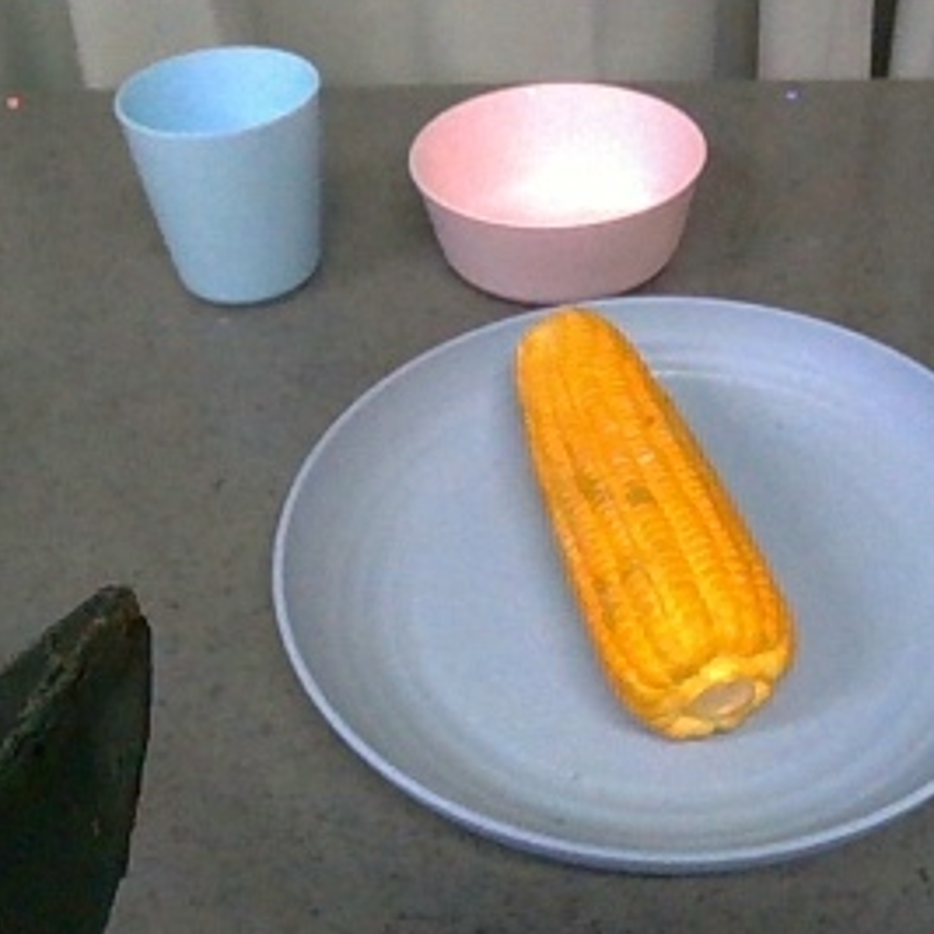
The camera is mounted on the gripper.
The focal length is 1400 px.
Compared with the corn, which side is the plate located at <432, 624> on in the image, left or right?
left
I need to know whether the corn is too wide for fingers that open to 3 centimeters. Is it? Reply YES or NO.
YES
